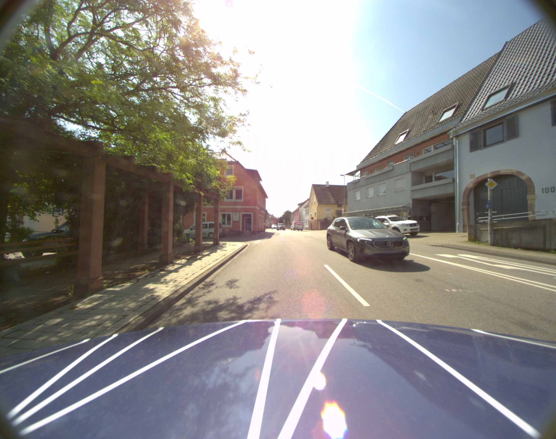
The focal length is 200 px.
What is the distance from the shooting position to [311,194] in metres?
46.0

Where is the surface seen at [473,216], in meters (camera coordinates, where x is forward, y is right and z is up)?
(14.03, 13.95, 0.39)

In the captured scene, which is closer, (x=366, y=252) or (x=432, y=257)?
(x=366, y=252)

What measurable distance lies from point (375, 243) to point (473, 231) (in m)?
7.99

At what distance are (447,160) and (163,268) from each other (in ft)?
67.4

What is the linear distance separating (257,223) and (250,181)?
5.10 m

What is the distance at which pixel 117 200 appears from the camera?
7474 mm

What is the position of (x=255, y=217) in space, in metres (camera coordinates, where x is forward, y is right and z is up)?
(22.38, -2.68, 0.48)

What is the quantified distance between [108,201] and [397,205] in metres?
22.6

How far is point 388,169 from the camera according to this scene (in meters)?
21.1

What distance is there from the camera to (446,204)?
19394 mm

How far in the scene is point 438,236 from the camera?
1487 centimetres

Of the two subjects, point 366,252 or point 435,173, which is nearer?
point 366,252

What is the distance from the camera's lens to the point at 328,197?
40604 millimetres

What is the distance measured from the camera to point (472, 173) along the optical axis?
13.8 meters

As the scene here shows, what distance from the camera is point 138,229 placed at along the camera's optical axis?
898 cm

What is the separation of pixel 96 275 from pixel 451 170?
2350 cm

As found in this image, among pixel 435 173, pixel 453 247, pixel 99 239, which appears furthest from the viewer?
pixel 435 173

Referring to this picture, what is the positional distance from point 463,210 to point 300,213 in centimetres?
4562

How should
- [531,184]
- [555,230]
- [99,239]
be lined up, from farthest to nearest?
[531,184] > [555,230] > [99,239]

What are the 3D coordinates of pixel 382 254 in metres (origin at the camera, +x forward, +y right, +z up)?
(6.50, 3.45, -1.10)

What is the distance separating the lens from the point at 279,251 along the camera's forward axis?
34.2 ft

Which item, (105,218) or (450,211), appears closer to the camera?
(105,218)
